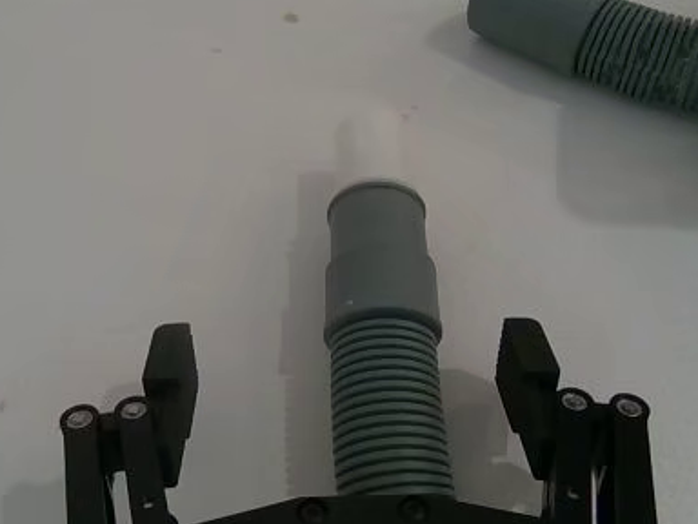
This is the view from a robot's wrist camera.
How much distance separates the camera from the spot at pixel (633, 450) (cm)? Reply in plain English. It's about 12.6 cm away.
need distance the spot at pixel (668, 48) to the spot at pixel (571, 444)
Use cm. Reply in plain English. 13.4 cm
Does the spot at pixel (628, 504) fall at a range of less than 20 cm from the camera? Yes
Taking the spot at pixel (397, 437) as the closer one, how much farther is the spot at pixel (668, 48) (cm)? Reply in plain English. I'd say 7.0 cm.
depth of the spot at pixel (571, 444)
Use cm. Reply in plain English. The spot at pixel (571, 444) sits about 13.0 cm away.
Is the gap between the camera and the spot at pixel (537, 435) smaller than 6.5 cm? No
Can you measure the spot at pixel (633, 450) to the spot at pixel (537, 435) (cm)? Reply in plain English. I'd say 1.8 cm.
